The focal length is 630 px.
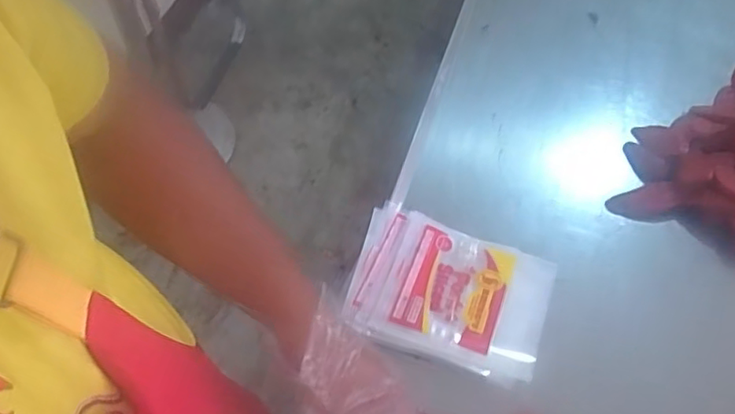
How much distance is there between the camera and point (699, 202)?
2.511ft

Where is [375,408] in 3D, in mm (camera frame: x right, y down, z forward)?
(7, 166, 518)

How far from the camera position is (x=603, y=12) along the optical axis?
3.379ft

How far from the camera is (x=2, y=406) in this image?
255 mm

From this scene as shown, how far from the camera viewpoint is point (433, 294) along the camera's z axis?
712mm

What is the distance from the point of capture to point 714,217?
75.7 centimetres

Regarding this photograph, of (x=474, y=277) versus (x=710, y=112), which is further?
(x=710, y=112)

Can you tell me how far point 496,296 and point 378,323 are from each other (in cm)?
13.7

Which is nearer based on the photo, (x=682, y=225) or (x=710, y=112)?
(x=682, y=225)

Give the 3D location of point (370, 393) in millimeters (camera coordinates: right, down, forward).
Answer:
(2, 153, 516)

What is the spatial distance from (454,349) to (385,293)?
10.0 centimetres

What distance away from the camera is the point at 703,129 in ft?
2.711

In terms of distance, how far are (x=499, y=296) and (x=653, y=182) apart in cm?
26.0

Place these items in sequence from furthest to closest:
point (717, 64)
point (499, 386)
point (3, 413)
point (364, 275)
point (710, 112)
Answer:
point (717, 64)
point (710, 112)
point (364, 275)
point (499, 386)
point (3, 413)

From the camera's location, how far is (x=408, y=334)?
26.73 inches

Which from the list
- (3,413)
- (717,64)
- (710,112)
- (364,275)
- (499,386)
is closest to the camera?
(3,413)

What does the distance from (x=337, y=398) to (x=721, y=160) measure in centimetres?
59.2

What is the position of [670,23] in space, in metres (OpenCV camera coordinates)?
(0.498, -0.302, 1.037)

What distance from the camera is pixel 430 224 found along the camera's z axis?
749 millimetres

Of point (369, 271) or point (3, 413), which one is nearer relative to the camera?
point (3, 413)

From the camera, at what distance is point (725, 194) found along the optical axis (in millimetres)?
762

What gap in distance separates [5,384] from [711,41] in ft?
3.678

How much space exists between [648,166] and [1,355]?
74.9 centimetres
